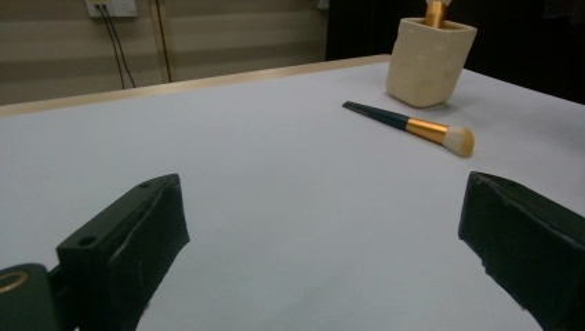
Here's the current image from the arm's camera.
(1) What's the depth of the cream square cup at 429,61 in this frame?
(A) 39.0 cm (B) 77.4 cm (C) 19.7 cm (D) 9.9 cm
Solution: A
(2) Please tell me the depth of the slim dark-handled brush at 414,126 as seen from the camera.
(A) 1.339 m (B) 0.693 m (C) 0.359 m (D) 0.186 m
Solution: C
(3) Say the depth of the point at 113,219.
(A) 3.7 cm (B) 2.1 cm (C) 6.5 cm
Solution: C
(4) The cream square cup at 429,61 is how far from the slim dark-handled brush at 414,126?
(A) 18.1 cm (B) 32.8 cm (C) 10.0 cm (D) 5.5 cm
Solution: C
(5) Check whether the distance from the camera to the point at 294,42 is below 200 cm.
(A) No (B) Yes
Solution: B
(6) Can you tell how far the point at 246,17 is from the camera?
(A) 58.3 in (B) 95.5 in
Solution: A
